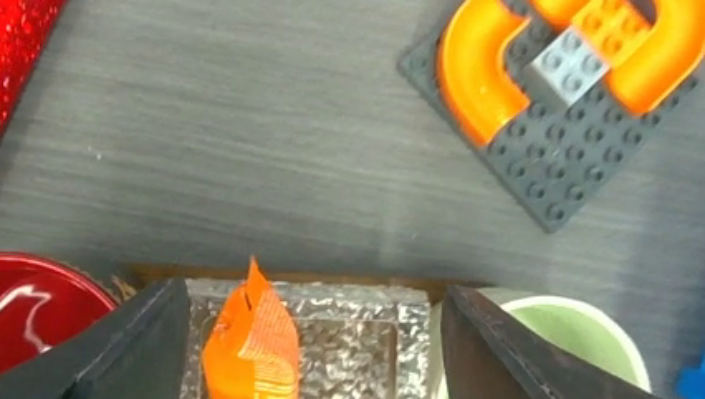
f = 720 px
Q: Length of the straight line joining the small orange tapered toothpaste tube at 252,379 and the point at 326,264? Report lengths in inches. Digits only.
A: 5.1
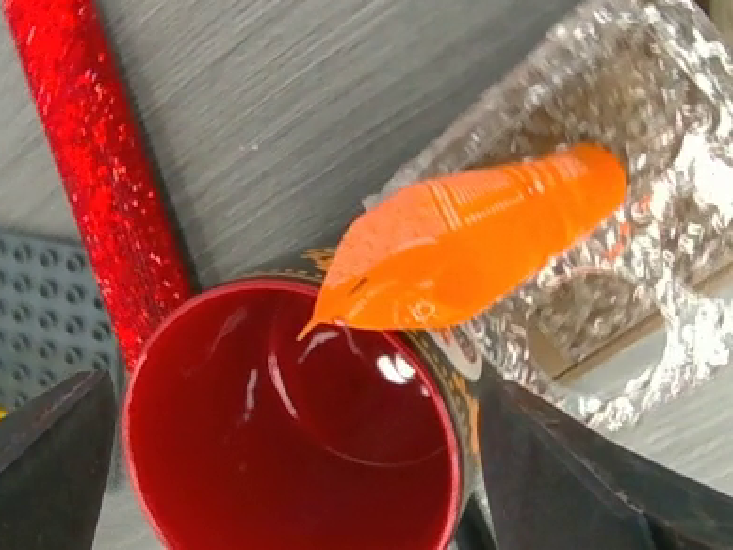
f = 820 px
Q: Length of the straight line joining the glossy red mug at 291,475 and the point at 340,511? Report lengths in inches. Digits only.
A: 1.0
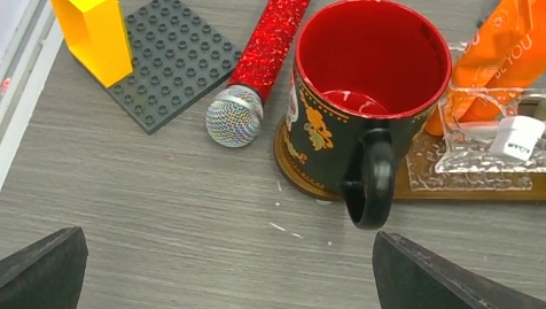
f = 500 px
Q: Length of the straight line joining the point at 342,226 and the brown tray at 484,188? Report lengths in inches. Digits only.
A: 4.7
